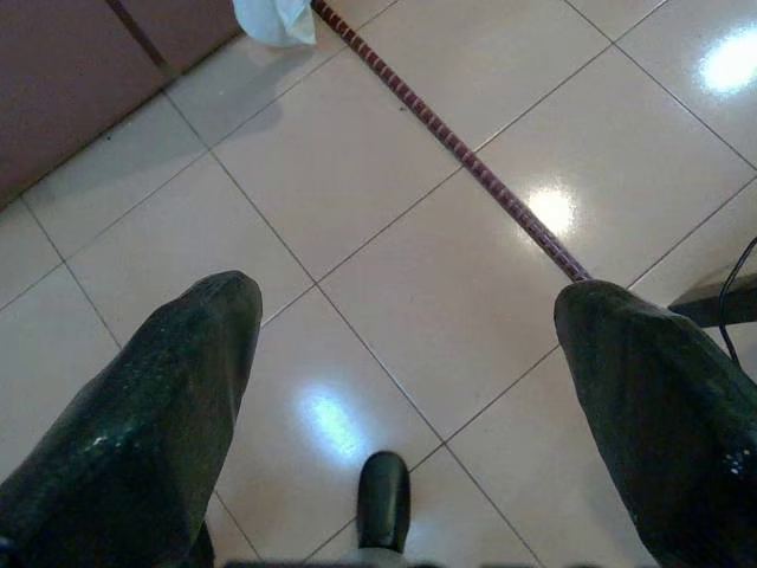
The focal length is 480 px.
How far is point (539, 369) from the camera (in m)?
0.665
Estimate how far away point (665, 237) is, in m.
0.702
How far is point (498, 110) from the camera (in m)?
0.770
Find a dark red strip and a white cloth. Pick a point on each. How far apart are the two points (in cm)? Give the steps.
Dark red strip: pixel (492, 184), depth ~ 73.8 cm
White cloth: pixel (275, 23), depth ~ 70.5 cm
Offset in the image plane ~ 40.5 cm
Depth offset = 73.8 - 70.5 = 3.3 cm
Straight-line distance = sqrt(offset in the image plane**2 + depth offset**2) = sqrt(40.5**2 + 3.3**2) = 40.6 cm
